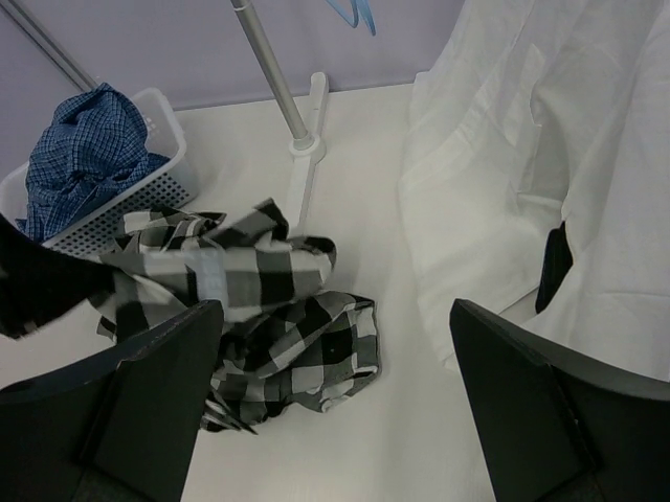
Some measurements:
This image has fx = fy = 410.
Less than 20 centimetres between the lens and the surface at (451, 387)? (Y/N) N
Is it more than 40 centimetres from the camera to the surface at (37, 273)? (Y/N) N
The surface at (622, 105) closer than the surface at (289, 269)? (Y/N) Y
